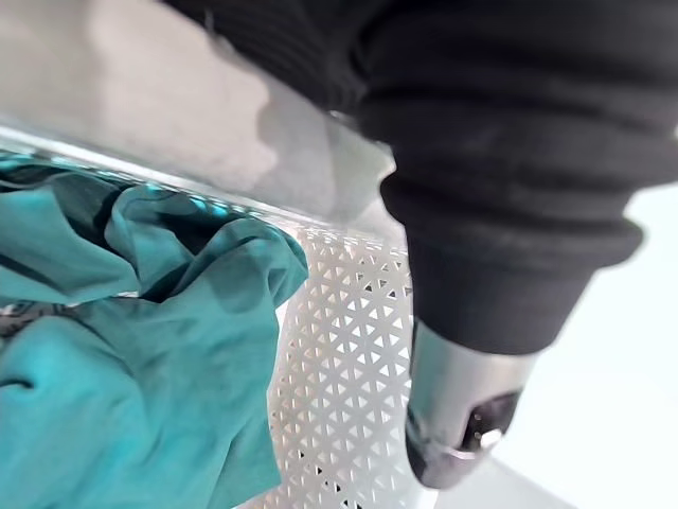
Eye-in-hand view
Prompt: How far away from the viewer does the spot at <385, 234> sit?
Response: 0.092 m

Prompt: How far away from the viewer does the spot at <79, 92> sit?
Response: 0.046 m

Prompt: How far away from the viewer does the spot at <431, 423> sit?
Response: 0.069 m

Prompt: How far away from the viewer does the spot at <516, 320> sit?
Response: 0.054 m

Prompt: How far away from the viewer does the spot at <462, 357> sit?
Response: 0.059 m

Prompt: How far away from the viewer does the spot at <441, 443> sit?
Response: 0.070 m

